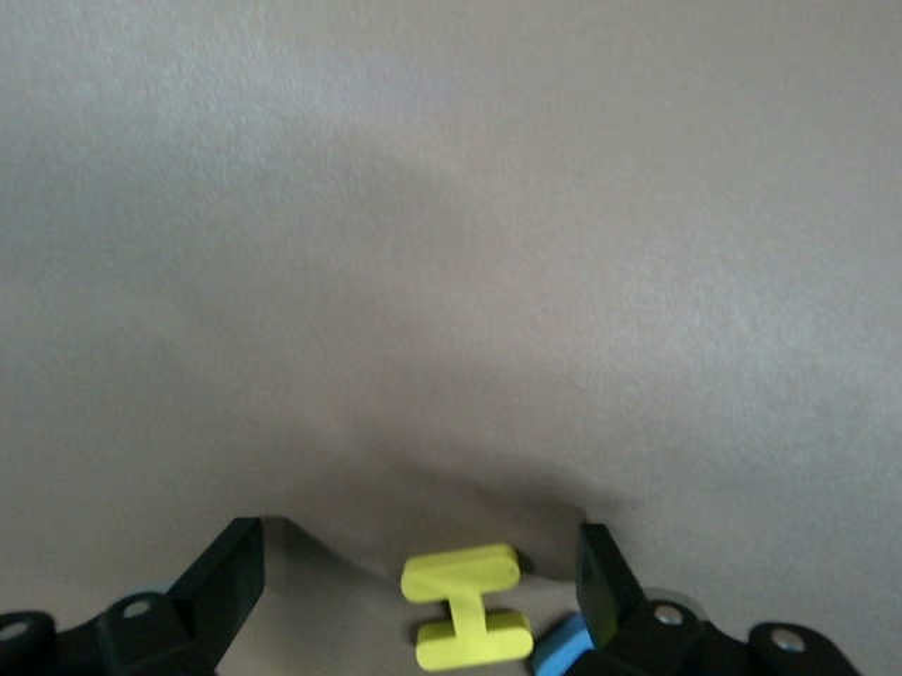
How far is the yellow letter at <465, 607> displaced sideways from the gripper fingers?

right 13mm

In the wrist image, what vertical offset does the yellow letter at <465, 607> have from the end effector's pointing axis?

down 6mm

